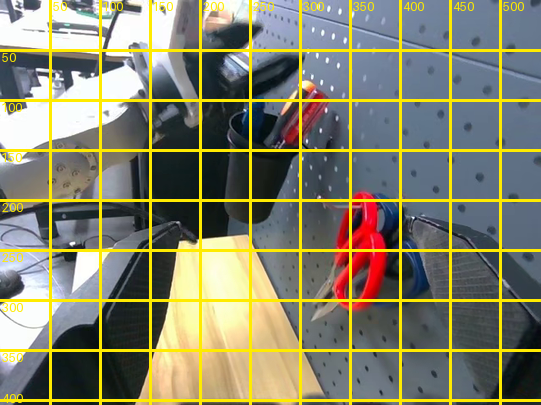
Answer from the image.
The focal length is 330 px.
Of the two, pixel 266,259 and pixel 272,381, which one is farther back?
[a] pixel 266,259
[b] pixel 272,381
[a] pixel 266,259
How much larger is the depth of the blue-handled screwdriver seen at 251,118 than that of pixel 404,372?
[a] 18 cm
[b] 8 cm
[b] 8 cm
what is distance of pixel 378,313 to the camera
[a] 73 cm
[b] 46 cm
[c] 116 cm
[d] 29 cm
[d] 29 cm
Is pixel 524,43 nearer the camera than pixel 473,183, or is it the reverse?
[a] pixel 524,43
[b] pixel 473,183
[a] pixel 524,43
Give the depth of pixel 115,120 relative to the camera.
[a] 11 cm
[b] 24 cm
[b] 24 cm
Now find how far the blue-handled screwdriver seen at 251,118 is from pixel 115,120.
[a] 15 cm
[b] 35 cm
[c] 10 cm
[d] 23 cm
[a] 15 cm
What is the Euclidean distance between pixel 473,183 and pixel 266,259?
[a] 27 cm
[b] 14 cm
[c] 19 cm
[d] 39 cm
[d] 39 cm
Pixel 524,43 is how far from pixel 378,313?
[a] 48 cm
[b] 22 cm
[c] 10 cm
[b] 22 cm
